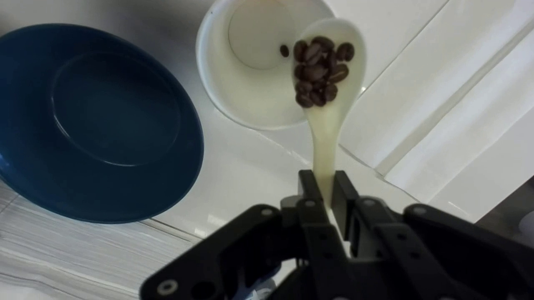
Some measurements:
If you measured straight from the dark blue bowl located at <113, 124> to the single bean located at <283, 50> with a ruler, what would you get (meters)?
0.186m
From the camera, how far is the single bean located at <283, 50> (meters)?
0.277m
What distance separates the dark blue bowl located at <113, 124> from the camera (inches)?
12.2in
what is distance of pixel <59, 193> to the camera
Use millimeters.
291mm
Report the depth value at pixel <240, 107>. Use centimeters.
20.9cm
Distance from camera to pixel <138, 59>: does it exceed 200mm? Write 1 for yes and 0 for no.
1
